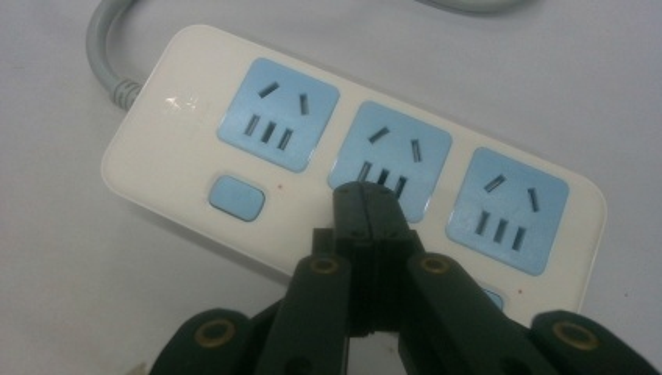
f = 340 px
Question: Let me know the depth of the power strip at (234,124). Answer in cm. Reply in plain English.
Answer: It's 11.7 centimeters away.

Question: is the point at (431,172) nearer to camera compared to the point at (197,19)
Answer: yes

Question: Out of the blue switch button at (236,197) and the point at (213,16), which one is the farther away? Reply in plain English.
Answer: The point at (213,16) is the farther one.

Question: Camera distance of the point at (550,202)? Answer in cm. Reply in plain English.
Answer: The camera is 11.1 centimeters from the point at (550,202).

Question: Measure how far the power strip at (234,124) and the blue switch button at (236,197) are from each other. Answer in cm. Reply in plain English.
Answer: I'd say 2.6 centimeters.

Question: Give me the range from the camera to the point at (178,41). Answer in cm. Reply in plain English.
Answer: Around 12.4 centimeters.

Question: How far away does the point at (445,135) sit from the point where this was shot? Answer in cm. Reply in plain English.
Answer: 11.5 centimeters from the camera.

